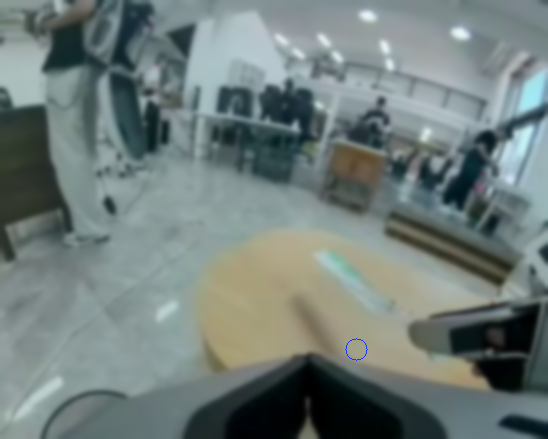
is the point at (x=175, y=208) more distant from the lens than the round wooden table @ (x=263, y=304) Yes.
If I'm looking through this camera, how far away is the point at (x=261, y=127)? 2.90 m.
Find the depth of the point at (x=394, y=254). 1.65 m.
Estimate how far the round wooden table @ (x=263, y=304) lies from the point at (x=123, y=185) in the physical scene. 2.26 m.
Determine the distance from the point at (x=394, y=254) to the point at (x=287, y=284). 1.63 m.
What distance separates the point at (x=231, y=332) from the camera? 0.27 m.
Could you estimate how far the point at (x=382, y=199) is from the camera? 2.60 m.
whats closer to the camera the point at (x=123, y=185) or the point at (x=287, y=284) The point at (x=287, y=284).
